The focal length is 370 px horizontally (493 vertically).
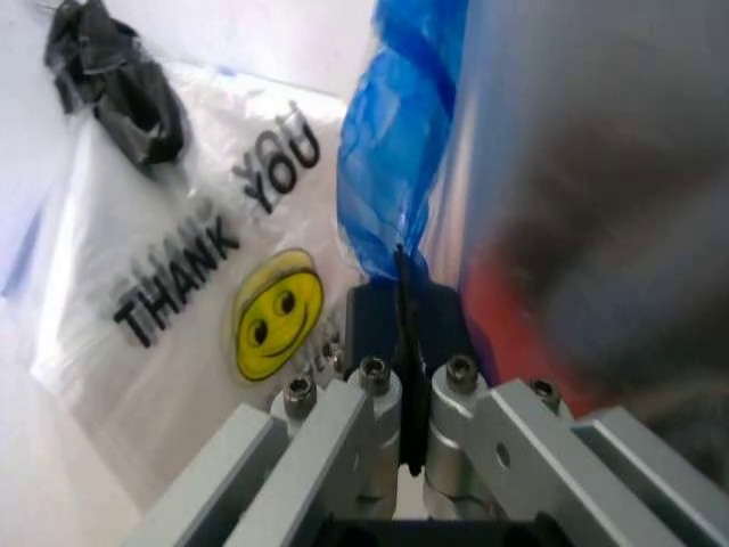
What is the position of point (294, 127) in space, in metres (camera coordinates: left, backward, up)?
(0.067, -0.359, 0.109)

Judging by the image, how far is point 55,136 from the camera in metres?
0.303

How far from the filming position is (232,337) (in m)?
0.347

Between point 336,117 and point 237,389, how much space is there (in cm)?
21.7

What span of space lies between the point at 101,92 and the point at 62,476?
0.233 meters

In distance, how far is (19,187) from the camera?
0.946ft

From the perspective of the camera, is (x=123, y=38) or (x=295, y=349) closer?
(x=123, y=38)

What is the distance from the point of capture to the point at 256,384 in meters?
0.355

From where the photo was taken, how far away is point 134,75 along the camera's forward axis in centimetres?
30.5

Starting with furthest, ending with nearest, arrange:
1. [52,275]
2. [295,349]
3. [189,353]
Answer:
[295,349] > [189,353] > [52,275]

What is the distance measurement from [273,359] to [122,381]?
13.9cm

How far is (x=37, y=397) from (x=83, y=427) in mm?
99

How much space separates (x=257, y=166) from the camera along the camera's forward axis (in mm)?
358

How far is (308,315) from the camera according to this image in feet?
1.253

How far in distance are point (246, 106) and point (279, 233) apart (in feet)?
0.309

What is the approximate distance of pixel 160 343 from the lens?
0.286 m

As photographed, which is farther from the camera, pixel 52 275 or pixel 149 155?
pixel 149 155

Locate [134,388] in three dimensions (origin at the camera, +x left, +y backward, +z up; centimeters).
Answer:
(16.2, -26.1, -5.9)

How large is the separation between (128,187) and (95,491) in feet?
0.628

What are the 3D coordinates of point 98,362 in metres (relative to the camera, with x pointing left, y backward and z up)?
(0.178, -0.247, -0.043)

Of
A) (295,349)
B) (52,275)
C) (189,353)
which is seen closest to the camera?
(52,275)

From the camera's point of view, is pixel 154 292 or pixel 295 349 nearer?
pixel 154 292

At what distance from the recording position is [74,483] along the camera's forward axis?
0.975 feet
